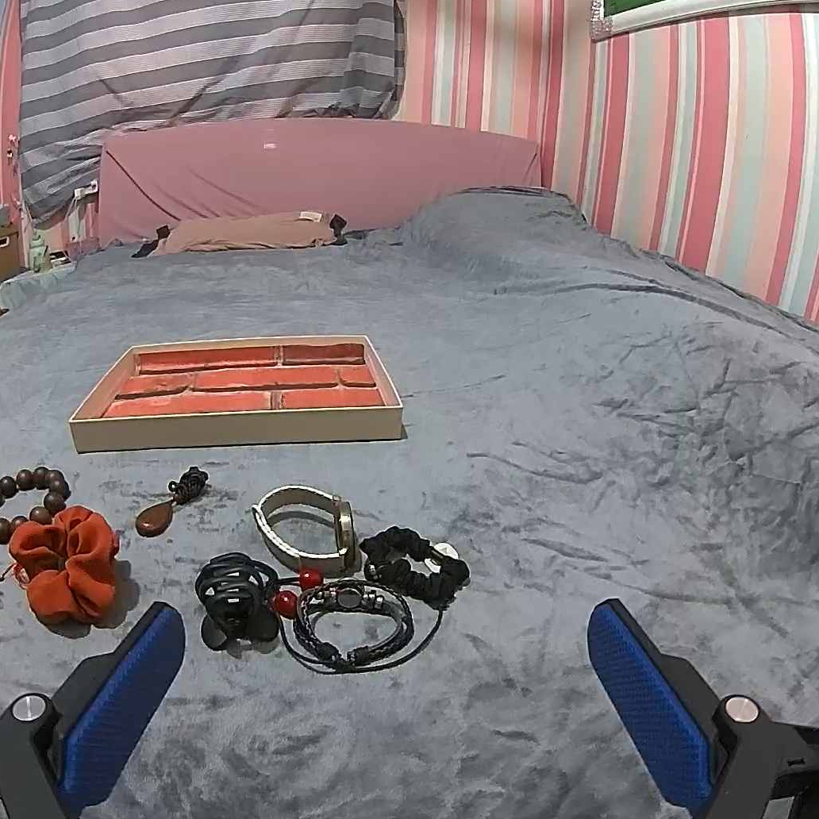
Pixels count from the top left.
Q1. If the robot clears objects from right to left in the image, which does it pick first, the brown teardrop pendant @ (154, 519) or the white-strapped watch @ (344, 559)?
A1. the white-strapped watch

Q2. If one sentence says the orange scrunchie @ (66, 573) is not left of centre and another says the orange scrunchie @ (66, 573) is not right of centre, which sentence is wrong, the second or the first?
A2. the first

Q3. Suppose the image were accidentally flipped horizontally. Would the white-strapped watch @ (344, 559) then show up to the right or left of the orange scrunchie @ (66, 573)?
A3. left

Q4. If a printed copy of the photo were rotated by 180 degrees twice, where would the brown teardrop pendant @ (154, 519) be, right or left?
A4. left

